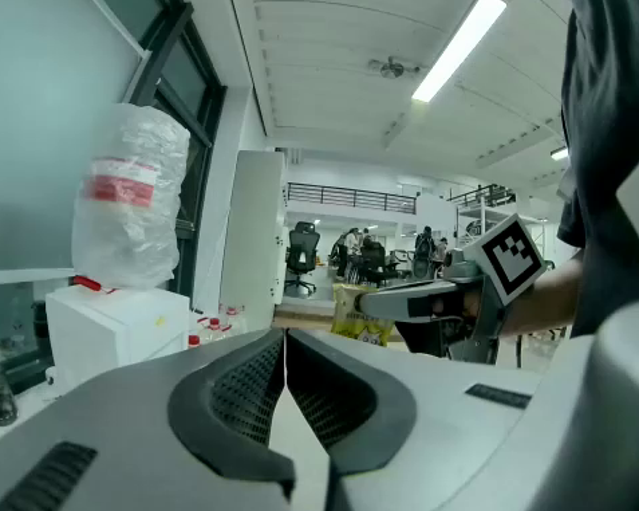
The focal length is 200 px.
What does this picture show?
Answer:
It shows a bright indoor workspace seen from just behind a gripper, with a person standing at the right and an office area in the background.
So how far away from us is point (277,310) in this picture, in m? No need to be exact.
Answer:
2.9 meters
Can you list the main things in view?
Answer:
There are gripper jaws, a plastic-wrapped object with a red and white label, a white box, a yellow packet, office chairs, a railing and several people.
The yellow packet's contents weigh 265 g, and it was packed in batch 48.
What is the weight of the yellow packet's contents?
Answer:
265 g
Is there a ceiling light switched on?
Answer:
Yes, it's on.
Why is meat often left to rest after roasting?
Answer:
Resting lets the juices settle back through the meat, so less is lost when it is cut.
